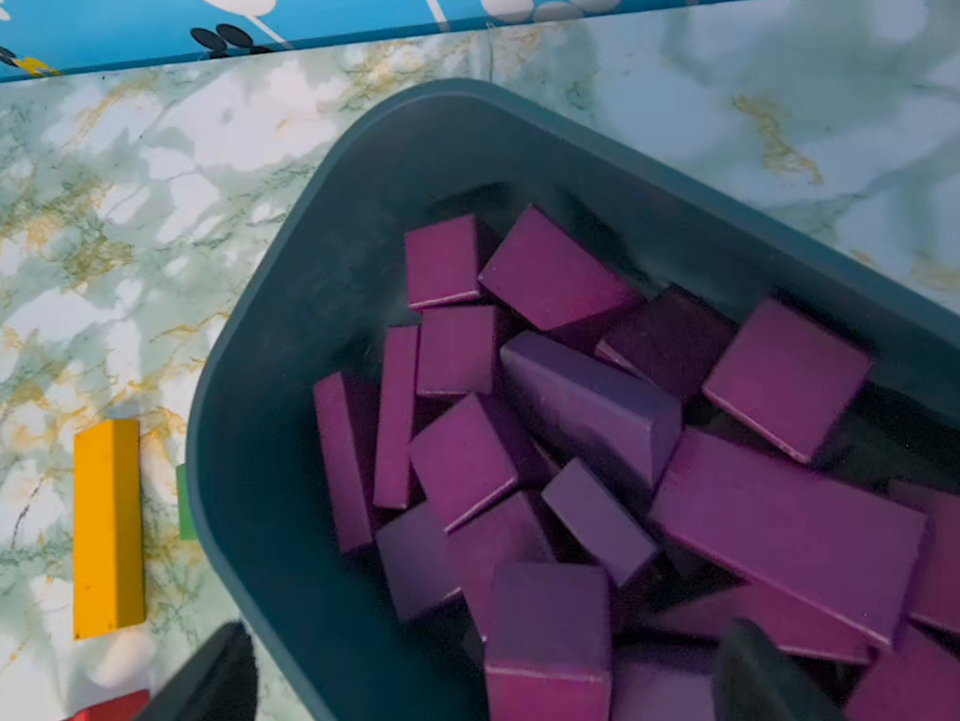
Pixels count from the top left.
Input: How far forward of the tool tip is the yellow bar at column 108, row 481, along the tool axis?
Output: 6.4 inches
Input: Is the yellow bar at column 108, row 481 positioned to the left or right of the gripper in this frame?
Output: left
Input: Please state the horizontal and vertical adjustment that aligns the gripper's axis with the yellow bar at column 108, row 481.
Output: 6.7 inches to the left; 4.5 inches down
